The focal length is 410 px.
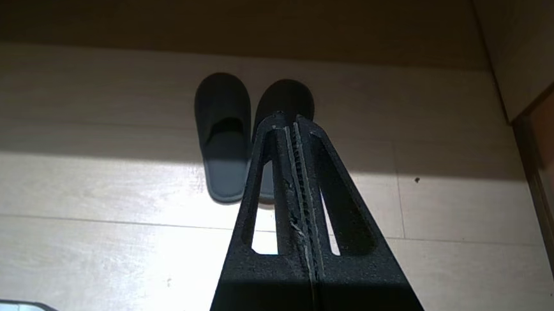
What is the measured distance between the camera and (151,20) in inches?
35.83

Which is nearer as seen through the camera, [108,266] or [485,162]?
[108,266]

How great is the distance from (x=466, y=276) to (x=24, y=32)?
1007 millimetres

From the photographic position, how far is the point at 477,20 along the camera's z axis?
3.204 ft

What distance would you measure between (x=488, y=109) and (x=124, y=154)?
2.417 ft

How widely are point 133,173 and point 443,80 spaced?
0.665 meters

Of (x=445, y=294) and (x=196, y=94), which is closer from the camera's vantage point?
(x=445, y=294)

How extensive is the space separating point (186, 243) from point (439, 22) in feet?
2.478

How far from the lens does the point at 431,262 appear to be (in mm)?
711

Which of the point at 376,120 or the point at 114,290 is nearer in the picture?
the point at 114,290

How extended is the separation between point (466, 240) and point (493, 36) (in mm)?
473

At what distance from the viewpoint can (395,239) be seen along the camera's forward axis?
0.725 metres

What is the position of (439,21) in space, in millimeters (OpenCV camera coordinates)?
(381, -316, 970)

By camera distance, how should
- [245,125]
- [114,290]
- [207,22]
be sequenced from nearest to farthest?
1. [114,290]
2. [245,125]
3. [207,22]

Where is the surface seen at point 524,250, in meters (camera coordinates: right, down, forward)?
(0.428, 0.165, 0.732)

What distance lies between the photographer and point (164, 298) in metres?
0.652

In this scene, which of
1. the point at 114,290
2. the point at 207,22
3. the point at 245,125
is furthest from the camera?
the point at 207,22

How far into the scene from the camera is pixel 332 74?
87.7cm

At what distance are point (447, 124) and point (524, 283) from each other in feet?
1.032

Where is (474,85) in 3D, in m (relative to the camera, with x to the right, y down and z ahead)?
(0.421, -0.150, 0.889)

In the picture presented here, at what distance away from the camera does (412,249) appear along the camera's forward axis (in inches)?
28.34

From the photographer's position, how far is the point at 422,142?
81.6cm

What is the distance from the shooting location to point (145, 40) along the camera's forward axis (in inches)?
34.85
